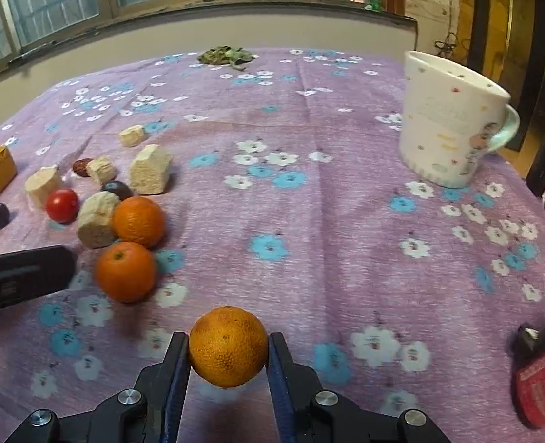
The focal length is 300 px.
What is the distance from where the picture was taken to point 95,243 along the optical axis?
0.179 m

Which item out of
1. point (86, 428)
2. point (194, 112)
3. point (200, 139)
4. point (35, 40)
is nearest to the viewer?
point (86, 428)

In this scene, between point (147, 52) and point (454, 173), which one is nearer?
point (454, 173)

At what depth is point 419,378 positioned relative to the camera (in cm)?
12.4

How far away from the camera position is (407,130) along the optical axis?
0.244m

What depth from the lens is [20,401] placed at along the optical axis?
9.8cm

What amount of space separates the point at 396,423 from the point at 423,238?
155mm

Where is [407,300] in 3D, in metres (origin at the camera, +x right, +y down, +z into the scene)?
(0.080, 0.043, 0.158)

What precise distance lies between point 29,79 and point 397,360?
5.980 ft

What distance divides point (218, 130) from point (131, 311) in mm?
209

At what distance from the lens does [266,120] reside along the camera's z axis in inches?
12.33

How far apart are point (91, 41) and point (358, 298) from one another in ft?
4.973

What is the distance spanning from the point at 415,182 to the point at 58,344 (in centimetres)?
29.2

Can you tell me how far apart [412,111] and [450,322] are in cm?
17.1

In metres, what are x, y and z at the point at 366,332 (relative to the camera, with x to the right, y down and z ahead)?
(0.051, 0.056, 0.144)

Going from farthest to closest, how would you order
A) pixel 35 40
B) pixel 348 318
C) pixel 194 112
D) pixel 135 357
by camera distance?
pixel 35 40
pixel 194 112
pixel 348 318
pixel 135 357

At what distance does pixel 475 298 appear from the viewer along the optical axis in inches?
6.18

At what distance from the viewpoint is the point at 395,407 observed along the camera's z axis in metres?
0.114

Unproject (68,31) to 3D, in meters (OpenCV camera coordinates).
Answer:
(-0.967, -1.045, 1.046)

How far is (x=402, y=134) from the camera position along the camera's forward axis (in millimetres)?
257

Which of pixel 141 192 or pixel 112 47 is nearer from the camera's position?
pixel 141 192

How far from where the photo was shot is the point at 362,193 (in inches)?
8.92
